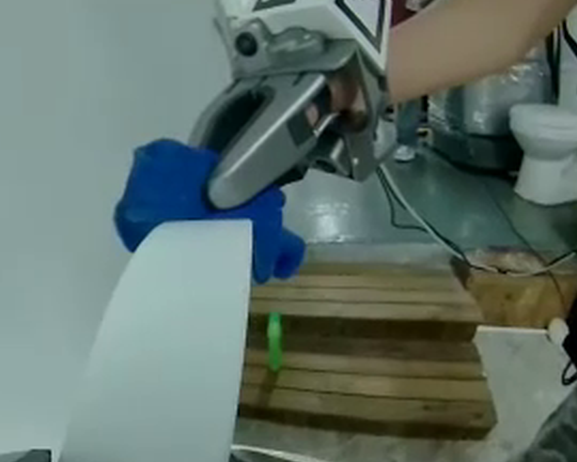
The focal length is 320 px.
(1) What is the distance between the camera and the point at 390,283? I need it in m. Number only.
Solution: 1.395
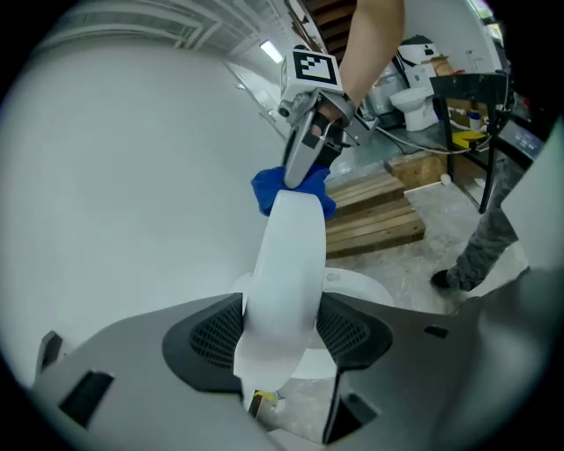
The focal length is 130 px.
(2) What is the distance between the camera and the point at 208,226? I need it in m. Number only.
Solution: 0.628
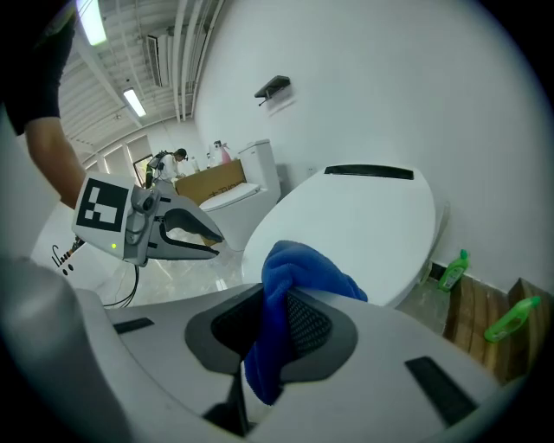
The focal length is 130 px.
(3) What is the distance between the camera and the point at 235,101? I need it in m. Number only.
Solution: 1.127
